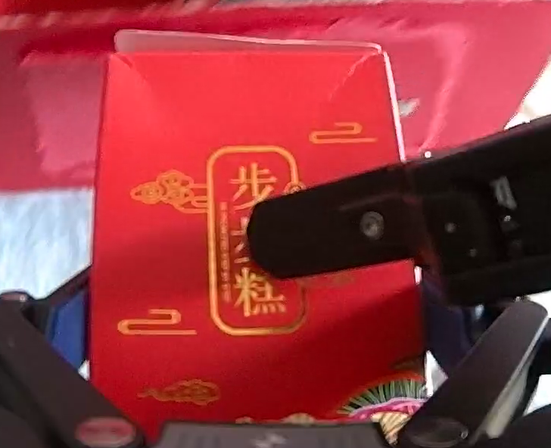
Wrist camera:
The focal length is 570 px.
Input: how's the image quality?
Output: a bit soft and grainy
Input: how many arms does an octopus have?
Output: eight arms
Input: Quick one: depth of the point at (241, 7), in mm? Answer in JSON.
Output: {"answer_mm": 187}
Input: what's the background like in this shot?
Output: there's something red at the top and a pale, whitish-blue area below it.
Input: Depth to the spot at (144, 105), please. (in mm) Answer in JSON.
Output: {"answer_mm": 133}
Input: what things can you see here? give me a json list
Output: ["red box with gold chinese characters", "black gripper parts", "red object in the background"]
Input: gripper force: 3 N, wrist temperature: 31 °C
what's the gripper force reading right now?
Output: the gripper force is 3 N.
